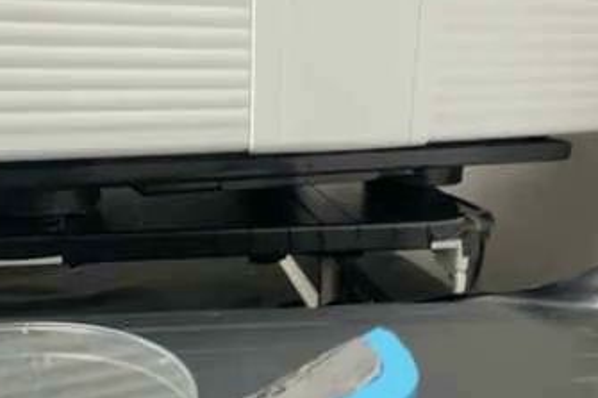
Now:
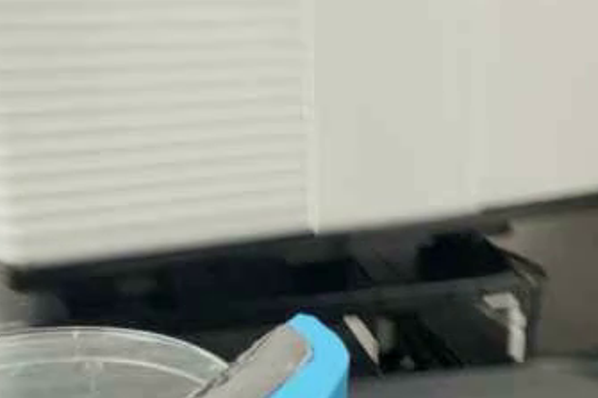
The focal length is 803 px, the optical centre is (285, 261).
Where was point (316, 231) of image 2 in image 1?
[256, 150]
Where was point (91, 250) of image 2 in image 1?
[7, 155]
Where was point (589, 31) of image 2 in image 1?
out of view
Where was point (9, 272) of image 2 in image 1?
out of view
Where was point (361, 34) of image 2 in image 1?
out of view
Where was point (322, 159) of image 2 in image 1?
[266, 73]
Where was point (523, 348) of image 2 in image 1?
[465, 291]
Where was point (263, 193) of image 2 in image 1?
[200, 105]
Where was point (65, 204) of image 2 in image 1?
out of view
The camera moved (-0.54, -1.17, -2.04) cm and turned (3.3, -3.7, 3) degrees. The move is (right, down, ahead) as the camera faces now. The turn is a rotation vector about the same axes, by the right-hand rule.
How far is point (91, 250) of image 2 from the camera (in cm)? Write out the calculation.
In image 1: (7, 155)
Lens distortion: small
Corrected for the turn = (7, 155) rotated by (-3.3, 3.7, -3) degrees = (61, 216)
Shift in y = 216 - 250 = -34 px
Pixels from centre = 216 - 261 = -45 px
Depth = (focal length * move down - pixels from centre * move ahead) / shift = (803 * (-1.17) - (-45) * (-2.04)) / (-34) = (-939.51 - 91.8) / (-34) = -1031.31 / (-34) = 30.3 cm
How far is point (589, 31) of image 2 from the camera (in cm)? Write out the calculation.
In image 1: out of view, so can't triangulate
Estimated depth ≈ 33.6 cm
